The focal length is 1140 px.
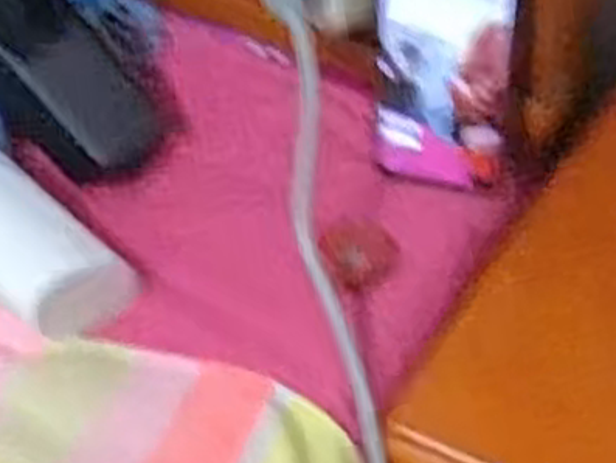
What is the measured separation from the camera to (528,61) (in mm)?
615

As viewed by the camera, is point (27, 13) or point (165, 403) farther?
point (27, 13)

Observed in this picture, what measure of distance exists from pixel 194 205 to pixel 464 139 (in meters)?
0.164

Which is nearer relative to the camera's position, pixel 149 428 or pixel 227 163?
pixel 149 428

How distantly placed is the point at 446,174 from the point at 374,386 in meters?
0.139

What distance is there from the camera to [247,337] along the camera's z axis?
0.613 metres

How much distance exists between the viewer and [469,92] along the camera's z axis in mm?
619

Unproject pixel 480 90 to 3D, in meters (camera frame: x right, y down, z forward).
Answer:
(0.094, -0.076, 0.615)

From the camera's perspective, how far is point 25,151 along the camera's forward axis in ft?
2.257

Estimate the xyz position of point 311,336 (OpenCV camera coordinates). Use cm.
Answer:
(0.2, 5.6, 60.7)

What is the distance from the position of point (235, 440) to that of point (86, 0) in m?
0.315

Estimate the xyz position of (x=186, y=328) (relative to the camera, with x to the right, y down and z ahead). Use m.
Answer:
(-0.064, 0.052, 0.621)

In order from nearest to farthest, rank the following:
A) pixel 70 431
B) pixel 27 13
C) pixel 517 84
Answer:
pixel 70 431 < pixel 517 84 < pixel 27 13

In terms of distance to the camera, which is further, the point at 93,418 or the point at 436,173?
the point at 436,173

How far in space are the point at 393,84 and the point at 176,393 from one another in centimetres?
21.1

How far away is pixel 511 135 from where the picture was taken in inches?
24.75

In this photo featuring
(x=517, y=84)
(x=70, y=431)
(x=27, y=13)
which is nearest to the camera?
(x=70, y=431)

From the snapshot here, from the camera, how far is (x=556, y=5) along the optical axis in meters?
0.628

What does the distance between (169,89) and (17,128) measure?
9.9cm

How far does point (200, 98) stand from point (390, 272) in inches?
7.72

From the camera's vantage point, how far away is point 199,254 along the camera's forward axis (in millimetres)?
656

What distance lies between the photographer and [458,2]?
59.9 cm

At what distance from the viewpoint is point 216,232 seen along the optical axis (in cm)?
66.4
